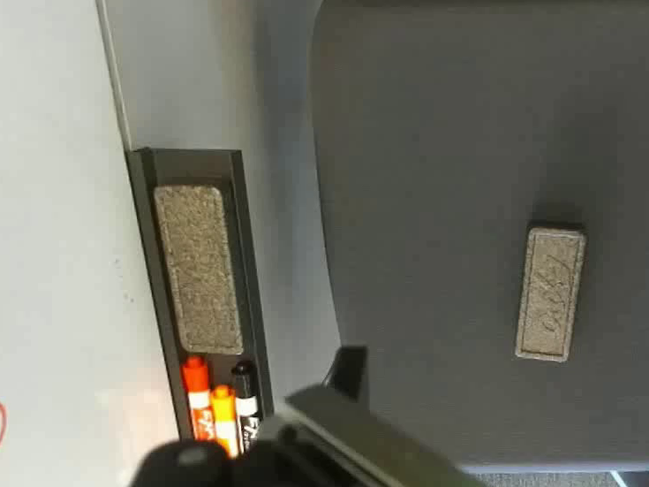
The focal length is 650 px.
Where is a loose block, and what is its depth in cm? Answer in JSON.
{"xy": [550, 295], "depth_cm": 59.1}
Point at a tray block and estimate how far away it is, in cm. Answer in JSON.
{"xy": [199, 269], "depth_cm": 46.7}
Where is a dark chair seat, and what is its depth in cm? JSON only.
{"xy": [428, 134], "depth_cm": 57.5}
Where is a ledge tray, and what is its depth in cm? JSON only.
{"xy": [194, 163], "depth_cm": 45.9}
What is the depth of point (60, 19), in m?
0.380
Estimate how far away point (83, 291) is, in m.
0.398
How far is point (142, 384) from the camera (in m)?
0.456
